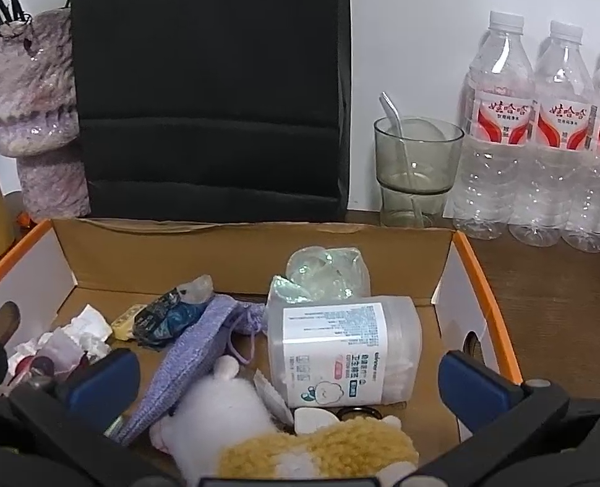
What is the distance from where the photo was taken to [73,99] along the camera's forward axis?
16.60 inches

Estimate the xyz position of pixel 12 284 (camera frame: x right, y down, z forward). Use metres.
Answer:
(-0.211, 0.030, 0.289)

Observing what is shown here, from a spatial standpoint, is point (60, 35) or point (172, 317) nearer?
point (172, 317)

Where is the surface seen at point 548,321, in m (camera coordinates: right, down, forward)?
(0.204, 0.064, 0.336)

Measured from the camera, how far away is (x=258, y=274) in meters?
0.35

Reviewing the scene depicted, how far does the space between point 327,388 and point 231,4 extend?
0.944 feet

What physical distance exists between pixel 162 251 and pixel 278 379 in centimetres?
15.5

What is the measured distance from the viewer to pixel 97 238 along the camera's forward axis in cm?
34.6

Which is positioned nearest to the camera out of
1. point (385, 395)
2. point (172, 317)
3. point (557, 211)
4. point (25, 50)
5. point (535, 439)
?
point (535, 439)

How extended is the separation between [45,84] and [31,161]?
0.09 meters

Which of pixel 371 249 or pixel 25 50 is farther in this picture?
pixel 25 50

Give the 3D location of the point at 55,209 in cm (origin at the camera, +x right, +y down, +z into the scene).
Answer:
(-27.7, -3.9, 46.9)

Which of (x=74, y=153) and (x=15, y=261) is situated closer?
(x=15, y=261)

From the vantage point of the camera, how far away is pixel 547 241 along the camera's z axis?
437 millimetres

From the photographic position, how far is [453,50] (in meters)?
0.41

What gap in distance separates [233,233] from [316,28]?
0.16 meters

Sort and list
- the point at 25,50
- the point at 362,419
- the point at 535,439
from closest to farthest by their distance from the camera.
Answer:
the point at 535,439 → the point at 362,419 → the point at 25,50

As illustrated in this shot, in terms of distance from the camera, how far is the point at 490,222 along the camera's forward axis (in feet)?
1.44

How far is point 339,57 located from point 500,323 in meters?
0.22

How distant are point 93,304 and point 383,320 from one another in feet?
0.81

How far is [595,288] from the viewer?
0.37 m

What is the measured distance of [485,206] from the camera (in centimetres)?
43.0

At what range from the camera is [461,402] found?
0.380ft
